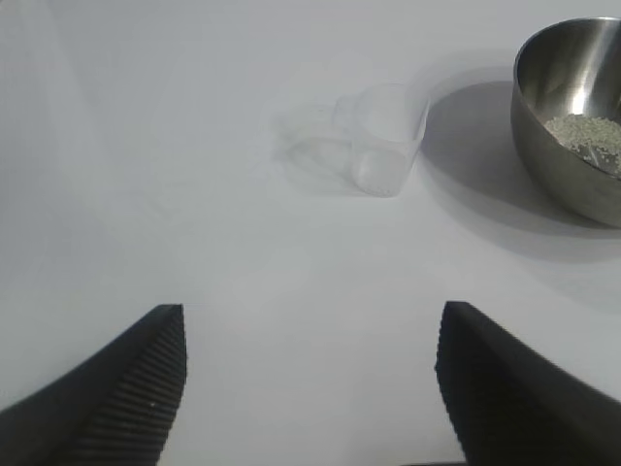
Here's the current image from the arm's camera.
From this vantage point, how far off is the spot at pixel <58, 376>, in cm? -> about 35.7 cm
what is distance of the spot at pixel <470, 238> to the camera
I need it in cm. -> about 41.9 cm
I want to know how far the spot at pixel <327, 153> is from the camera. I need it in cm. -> about 47.0 cm
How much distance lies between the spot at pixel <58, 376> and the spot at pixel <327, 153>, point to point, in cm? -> about 28.2 cm
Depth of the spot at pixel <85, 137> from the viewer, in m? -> about 0.479 m
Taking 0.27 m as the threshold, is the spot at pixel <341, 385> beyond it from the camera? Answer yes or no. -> yes
